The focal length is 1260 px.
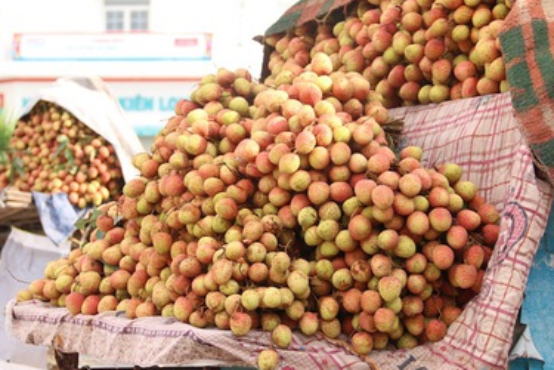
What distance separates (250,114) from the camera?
4.16 meters

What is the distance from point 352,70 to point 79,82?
154 inches

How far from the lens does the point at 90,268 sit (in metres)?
4.38

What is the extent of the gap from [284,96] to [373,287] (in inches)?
30.1

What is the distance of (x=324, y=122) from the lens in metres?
3.73

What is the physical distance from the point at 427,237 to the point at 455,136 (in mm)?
480

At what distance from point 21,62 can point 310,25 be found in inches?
1394

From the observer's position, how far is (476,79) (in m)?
4.08

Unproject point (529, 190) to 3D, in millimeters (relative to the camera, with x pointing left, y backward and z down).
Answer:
(-694, -3484, 15)

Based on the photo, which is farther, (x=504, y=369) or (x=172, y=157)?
(x=172, y=157)

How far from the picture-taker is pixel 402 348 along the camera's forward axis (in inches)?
139

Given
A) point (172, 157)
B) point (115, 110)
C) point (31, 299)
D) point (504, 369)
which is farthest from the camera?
point (115, 110)

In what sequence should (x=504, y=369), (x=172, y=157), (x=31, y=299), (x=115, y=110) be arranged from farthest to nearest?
(x=115, y=110) > (x=31, y=299) > (x=172, y=157) > (x=504, y=369)

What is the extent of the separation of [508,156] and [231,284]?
89 cm

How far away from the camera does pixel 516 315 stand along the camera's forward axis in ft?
11.1

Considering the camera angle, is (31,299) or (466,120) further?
(31,299)

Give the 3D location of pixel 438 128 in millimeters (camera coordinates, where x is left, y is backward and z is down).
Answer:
(-520, -4095, -183)

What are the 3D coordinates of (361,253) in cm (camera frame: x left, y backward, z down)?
(-24, -359, 20)

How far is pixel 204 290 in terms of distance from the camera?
3.62 m

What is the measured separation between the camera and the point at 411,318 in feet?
11.6

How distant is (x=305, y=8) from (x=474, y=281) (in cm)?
194

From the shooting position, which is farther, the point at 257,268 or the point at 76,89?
the point at 76,89

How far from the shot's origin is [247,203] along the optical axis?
3.84 m
